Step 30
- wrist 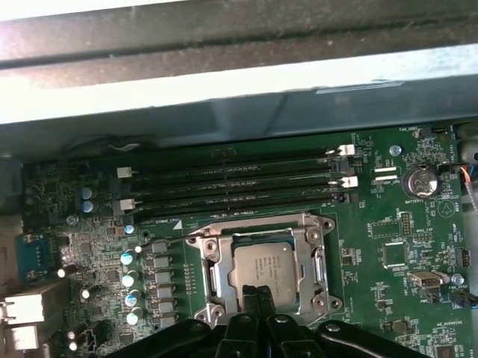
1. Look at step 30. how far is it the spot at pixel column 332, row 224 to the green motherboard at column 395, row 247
1.9 in
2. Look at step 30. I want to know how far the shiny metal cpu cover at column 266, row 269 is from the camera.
About 7.7 in from the camera.
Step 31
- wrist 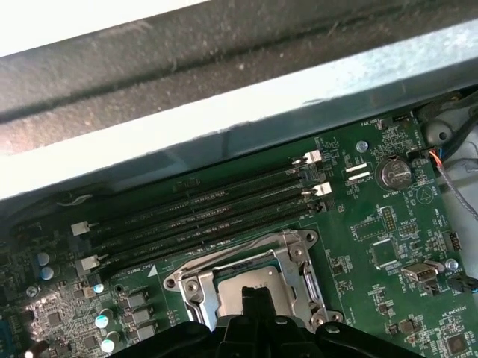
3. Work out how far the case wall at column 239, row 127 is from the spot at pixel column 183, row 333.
That's roughly 3.2 in.
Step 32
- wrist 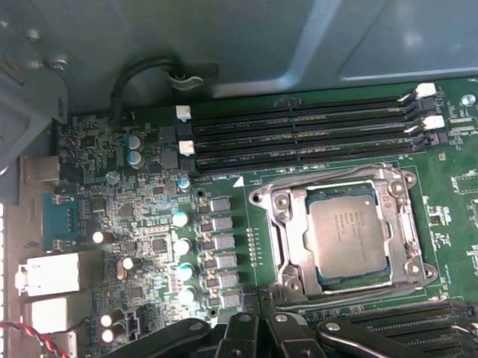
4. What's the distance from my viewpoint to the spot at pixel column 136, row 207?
Somewhere near 6.7 in.
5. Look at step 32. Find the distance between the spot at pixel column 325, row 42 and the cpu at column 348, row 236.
Straight line: 4.0 in.
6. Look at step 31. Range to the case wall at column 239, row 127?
That's 1.7 in.
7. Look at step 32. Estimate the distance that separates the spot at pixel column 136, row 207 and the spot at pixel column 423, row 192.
Approximately 6.8 in.
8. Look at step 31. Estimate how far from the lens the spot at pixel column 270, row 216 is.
Approximately 7.5 in.
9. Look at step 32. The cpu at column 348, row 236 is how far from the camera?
Approximately 6.4 in.
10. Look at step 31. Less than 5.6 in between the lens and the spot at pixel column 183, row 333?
yep
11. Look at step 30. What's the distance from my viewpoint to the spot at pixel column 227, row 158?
Estimated at 8.0 in.
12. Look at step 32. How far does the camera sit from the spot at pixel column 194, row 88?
Approximately 6.8 in.
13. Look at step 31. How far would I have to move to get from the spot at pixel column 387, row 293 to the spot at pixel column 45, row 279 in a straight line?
Roughly 8.5 in.
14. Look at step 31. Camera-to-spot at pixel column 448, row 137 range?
The depth is 8.5 in.
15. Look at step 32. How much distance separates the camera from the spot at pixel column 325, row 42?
5.6 in from the camera.
